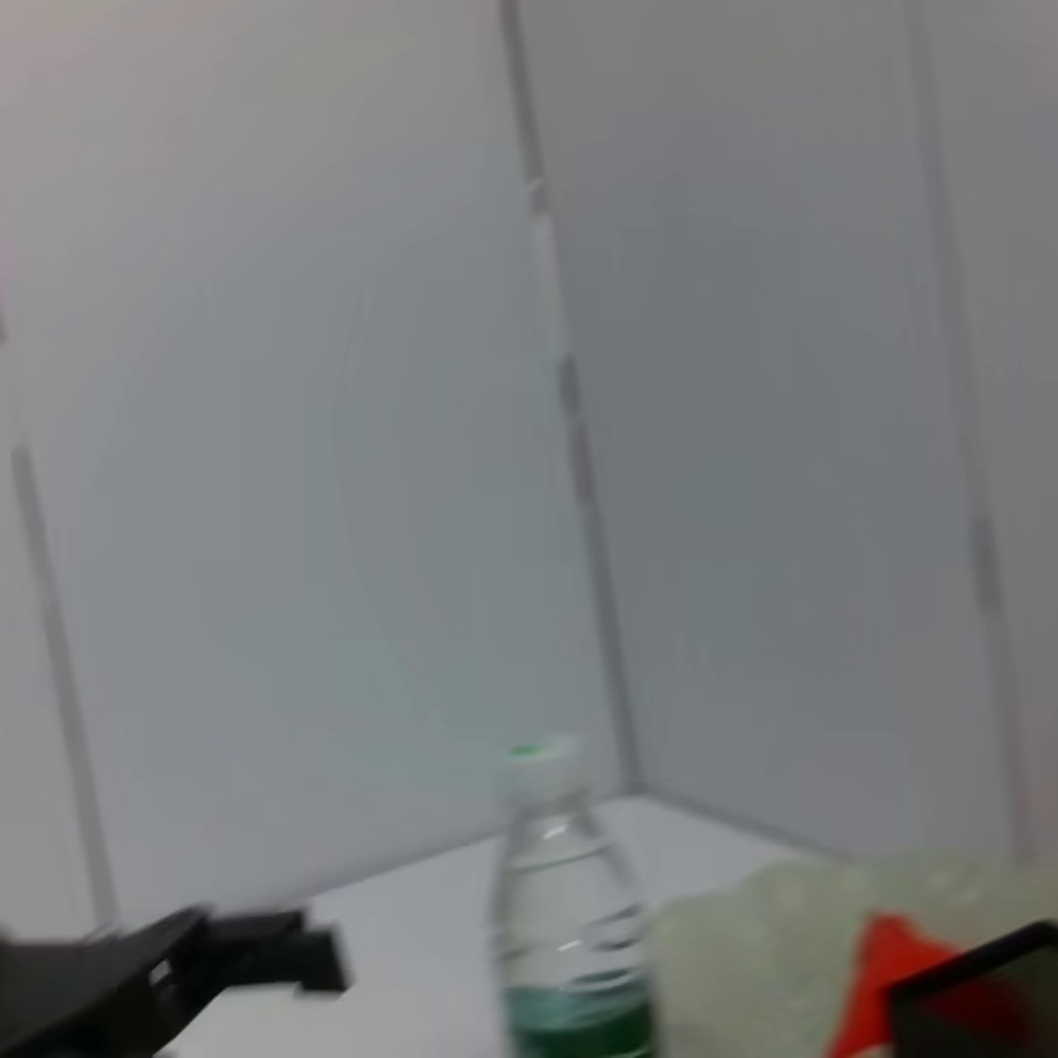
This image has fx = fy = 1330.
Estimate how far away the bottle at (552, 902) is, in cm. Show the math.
Real size ≈ 5.3 cm
Edges: (495, 907), (635, 895)
Size in pixels = √((635 - 495)² + (907 - 895)²) = 141 px
Distance from the camera = focal length · real size / size in pixels = 1330 · 5.3 / 141 = 50.0 cm
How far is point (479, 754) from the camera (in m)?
1.004
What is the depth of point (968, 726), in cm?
70.9
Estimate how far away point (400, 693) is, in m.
0.978
